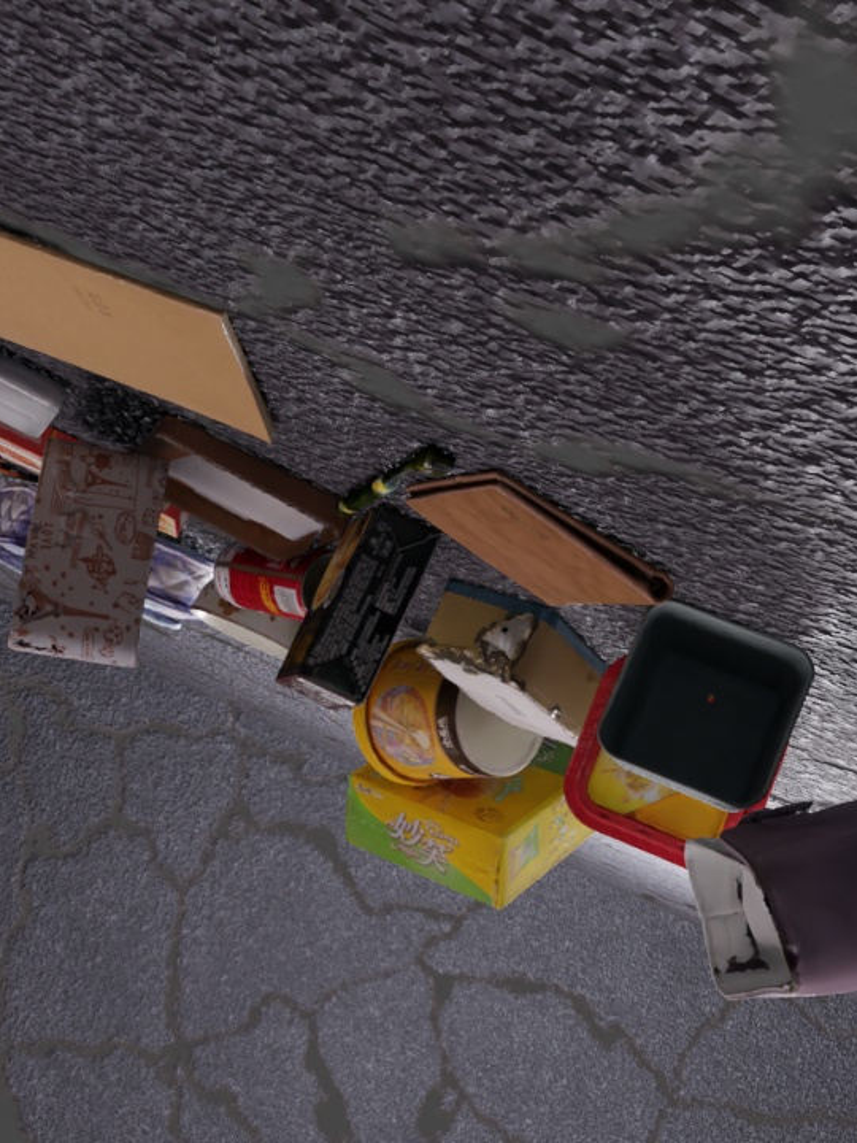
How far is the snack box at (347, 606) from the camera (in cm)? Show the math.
Opposite edges: (403, 511), (314, 701)
Actual size ≈ 12.9 cm
Apparent size = √((403 − 314)² + (701 − 511)²) = 210 px
Focal length ≈ 1460 px
Distance from the camera = focal length × actual size / apparent size = 1460 × 12.9 / 210 = 89.7 cm
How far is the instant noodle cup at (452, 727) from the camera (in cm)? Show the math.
Opposite edges: (386, 654), (526, 767)
Actual size ≈ 14.1 cm
Apparent size = √((526 − 386)² + (767 − 654)²) = 180 px
Distance from the camera = focal length × actual size / apparent size = 1460 × 14.1 / 180 = 114.4 cm
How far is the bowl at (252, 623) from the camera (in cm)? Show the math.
Opposite edges: (196, 603), (293, 640)
Actual size ≈ 8.7 cm
Apparent size = √((293 − 196)² + (640 − 603)²) = 104 px
Distance from the camera = focal length × actual size / apparent size = 1460 × 8.7 / 104 = 122.1 cm
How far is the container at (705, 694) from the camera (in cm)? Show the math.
Opposite edges: (618, 680), (787, 747)
Actual size ≈ 10.0 cm
Apparent size = √((787 − 618)² + (747 − 680)²) = 182 px
Distance from the camera = focal length × actual size / apparent size = 1460 × 10.0 / 182 = 80.2 cm
